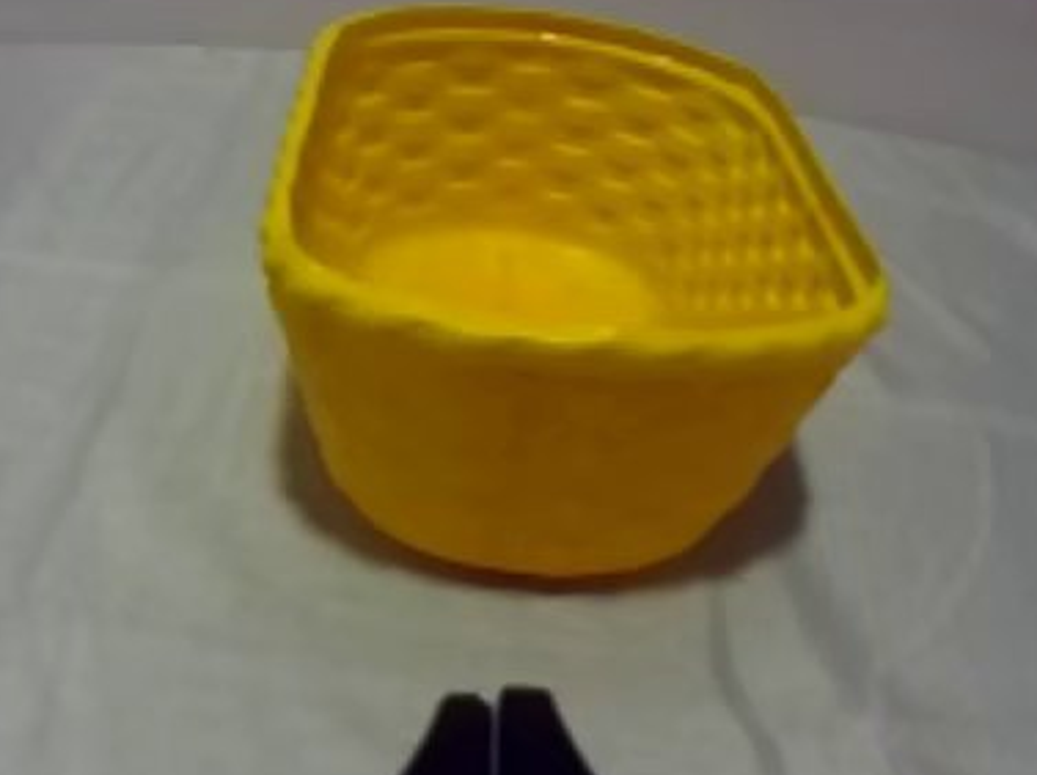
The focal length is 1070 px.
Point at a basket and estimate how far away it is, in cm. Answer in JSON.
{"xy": [579, 278], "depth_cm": 46.0}
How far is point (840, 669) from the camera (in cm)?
33.2
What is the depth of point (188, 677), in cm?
29.6
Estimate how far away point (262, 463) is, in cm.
35.9
